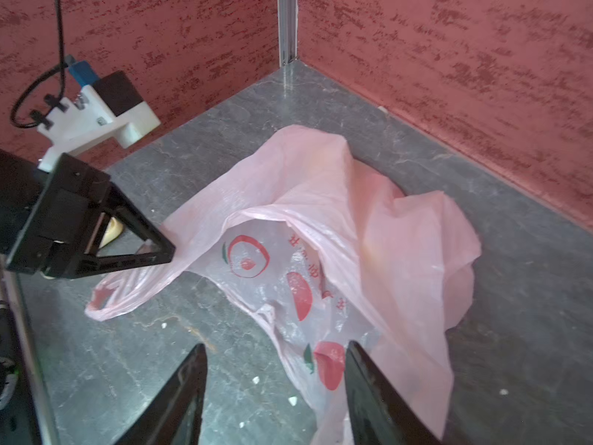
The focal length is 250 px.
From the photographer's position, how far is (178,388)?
0.07 meters

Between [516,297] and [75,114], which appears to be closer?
[75,114]

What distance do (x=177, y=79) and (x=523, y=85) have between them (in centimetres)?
61.0

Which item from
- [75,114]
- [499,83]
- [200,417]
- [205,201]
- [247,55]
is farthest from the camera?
[247,55]

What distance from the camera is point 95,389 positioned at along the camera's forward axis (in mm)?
295

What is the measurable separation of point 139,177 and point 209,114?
0.20 metres

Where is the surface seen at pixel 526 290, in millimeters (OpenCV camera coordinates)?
(307, 85, 373)

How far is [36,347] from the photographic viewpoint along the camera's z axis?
31.3cm

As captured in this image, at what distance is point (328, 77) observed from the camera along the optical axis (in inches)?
23.90

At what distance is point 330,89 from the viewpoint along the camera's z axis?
1.924 ft

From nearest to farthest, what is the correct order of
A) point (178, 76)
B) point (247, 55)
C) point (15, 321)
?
point (15, 321), point (178, 76), point (247, 55)

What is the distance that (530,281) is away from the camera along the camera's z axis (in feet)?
1.25

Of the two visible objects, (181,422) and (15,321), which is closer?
(181,422)

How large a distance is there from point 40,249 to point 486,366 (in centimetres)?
44.2

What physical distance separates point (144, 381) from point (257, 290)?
6.86 inches

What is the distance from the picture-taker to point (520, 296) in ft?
1.21

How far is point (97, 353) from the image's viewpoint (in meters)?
0.31

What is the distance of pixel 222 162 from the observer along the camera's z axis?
47.5cm

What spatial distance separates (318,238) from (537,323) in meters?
0.35

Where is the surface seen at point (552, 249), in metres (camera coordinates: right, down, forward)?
(0.368, 0.035, 0.403)

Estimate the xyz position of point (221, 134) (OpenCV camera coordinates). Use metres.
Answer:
(-0.162, -0.177, 0.514)

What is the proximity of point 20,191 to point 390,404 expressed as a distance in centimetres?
20.0

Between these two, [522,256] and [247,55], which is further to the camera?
[247,55]
